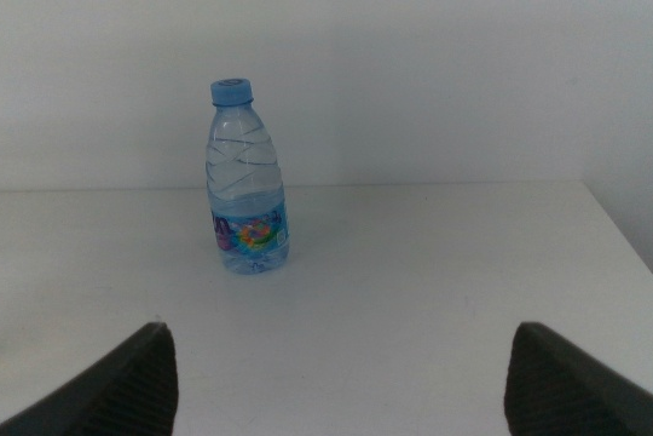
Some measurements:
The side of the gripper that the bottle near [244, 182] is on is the left.
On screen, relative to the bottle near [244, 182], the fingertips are lower.
